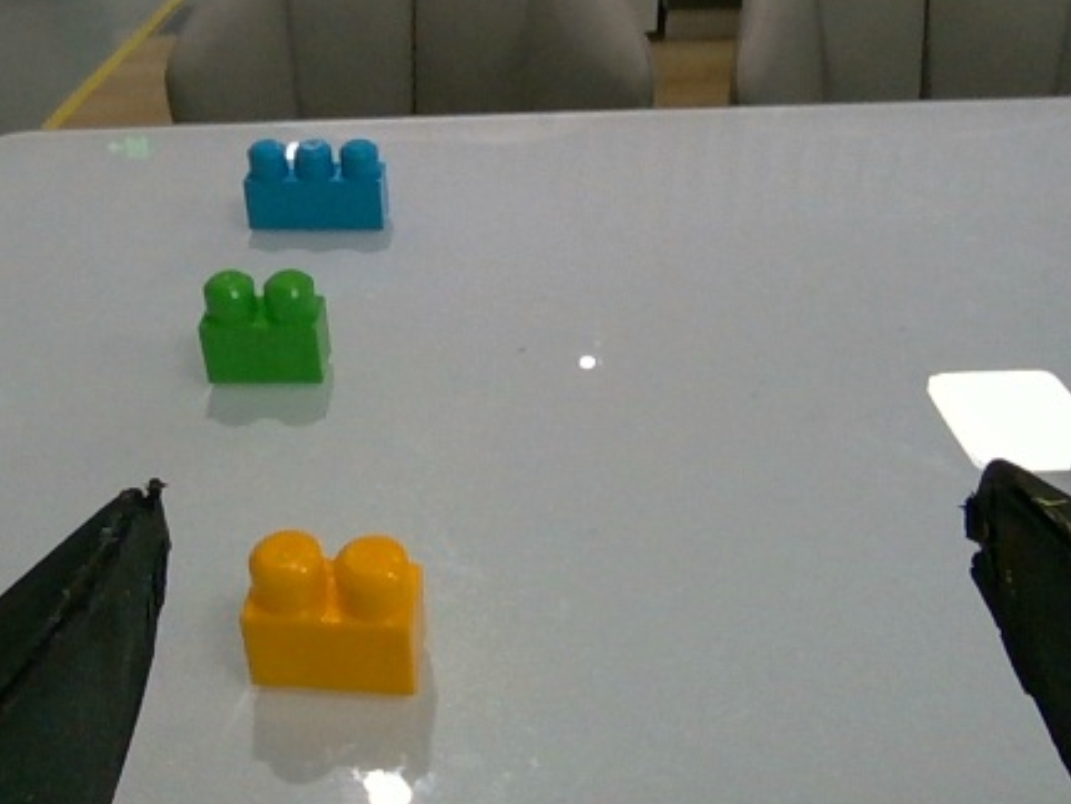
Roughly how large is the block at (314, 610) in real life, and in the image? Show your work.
Physical size ~ 6.4 cm
Edges: (245, 606), (422, 617)
Apparent size = sqrt((422 - 245)**2 + (617 - 606)**2) = 177 px
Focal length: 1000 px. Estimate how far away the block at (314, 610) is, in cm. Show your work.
Distance = focal length * physical size / apparent size = 1000 * 6.4 / 177 = 36.2 cm
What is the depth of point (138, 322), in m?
0.610
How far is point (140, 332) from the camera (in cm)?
60.1
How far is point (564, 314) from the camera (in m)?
0.606
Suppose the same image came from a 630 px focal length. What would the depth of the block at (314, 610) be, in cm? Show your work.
Distance = focal length * physical size / apparent size = 630 * 6.4 / 177 = 22.8 cm
